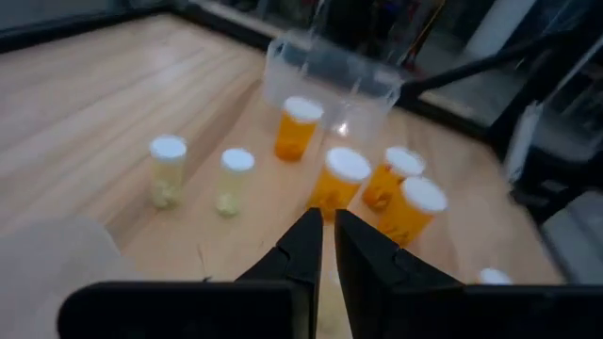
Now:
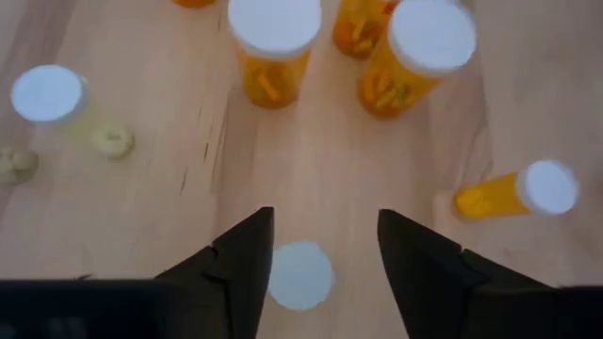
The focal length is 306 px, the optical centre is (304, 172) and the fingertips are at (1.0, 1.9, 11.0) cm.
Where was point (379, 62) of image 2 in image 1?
[388, 216]
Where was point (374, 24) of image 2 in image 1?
[388, 193]
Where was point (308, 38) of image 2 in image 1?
[362, 177]
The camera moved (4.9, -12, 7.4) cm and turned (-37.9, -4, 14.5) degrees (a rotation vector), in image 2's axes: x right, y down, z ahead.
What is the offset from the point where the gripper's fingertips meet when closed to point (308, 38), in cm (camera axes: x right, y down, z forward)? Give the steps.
Same point in image 1: (362, 177)
Lens distortion: small
Without the rotation = (362, 177) rotated by (37.9, 4, -14.5) degrees = (372, -83)
Shift in y = -83 - 38 = -121 px
Pixels from centre = -83 - 172 = -255 px
Depth = (focal length * move down - pixels from centre * move ahead) / shift = (306 * (-12) - (-255) * 7.4) / (-121) = (-3672 - (-1887)) / (-121) = -1785 / (-121) = 14.8 cm
Right of the camera = (x - centre x) * depth / focal length = (308 - 304) * 14.8 / 306 = 0.2 cm
Down from the camera = (y - centre y) * depth / focal length = (38 - 172) * 14.8 / 306 = -6.5 cm
Offset = (right, down, depth) - fingertips = (0.2, -6.5, 14.8) - (1.0, 1.9, 11.0) = (-0.8, -8.4, 3.8) cm
Is that point where the fingertips would close? no
